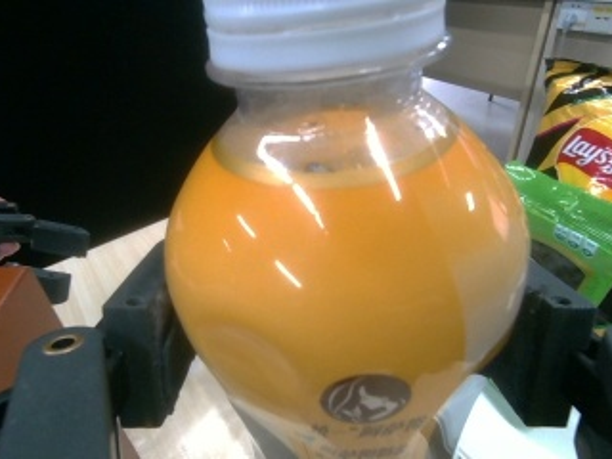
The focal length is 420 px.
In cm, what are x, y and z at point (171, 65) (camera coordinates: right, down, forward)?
(-38.1, -46.1, 115.5)

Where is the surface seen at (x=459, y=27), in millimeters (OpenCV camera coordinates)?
(612, -805, 1674)

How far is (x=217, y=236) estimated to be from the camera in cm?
6.4

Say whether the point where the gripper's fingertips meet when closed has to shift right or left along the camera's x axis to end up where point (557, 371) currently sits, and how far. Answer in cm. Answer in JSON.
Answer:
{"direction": "right", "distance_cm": 4.0}

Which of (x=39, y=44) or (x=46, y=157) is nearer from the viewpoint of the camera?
(x=39, y=44)

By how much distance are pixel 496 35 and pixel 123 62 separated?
4.319ft

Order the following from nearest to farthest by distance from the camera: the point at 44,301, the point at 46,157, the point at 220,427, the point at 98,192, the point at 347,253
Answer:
the point at 347,253, the point at 44,301, the point at 220,427, the point at 46,157, the point at 98,192

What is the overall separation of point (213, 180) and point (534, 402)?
70mm

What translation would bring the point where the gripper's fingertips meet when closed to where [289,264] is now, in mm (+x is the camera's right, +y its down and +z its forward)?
(-7, -4, -54)

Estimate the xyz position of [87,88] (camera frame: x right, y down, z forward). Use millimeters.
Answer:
(-557, -358, 1031)

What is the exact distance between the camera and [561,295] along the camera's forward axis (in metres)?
0.074

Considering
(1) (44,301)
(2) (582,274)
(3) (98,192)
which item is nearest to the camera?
(1) (44,301)

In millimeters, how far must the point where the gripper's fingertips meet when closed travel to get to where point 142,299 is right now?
53

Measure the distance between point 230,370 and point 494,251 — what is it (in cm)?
4.5

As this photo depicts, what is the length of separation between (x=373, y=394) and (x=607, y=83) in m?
0.310

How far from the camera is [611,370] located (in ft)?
0.208

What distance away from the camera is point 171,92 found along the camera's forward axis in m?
1.186

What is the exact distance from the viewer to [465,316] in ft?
0.203

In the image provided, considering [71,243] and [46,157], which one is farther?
[46,157]

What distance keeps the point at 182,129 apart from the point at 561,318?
4.258 ft

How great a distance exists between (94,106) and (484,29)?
140.8cm

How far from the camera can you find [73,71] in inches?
39.13

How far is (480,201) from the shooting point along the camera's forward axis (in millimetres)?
64

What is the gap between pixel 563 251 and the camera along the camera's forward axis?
0.264 m

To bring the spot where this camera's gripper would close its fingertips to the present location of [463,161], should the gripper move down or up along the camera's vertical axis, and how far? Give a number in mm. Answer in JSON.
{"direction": "up", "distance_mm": 19}

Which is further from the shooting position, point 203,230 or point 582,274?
point 582,274

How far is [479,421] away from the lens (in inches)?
11.70
